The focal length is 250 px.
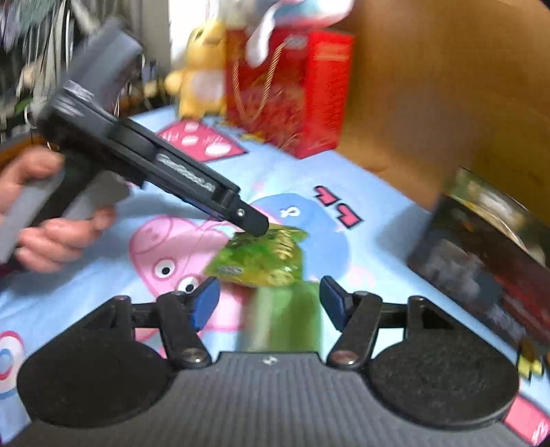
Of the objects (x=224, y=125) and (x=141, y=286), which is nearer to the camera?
(x=141, y=286)

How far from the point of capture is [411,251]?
0.240 metres

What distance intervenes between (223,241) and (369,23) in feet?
1.238

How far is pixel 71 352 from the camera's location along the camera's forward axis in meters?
0.045

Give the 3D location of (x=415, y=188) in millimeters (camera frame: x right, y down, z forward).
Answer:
(216, -46, 331)

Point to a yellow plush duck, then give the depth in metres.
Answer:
(201, 69), 0.429 metres

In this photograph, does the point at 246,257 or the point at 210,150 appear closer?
the point at 246,257

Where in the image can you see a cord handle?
(268, 79)

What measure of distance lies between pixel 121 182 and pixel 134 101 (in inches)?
24.82

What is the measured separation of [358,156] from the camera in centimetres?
40.0

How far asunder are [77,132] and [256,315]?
16.1 cm

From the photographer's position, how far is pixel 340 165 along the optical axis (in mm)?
373

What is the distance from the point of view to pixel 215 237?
24.2 cm

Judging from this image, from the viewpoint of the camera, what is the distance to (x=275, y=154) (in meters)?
0.383

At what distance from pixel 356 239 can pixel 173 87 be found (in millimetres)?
476

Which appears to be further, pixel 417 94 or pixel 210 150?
pixel 210 150

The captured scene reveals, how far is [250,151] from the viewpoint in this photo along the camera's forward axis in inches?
15.28

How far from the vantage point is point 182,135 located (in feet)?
1.402

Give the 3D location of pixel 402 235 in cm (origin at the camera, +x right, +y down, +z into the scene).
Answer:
(14.9, 1.7, 25.8)

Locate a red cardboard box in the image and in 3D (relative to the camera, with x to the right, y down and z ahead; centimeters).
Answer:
[327,89], at (8.7, -19.3, 33.8)
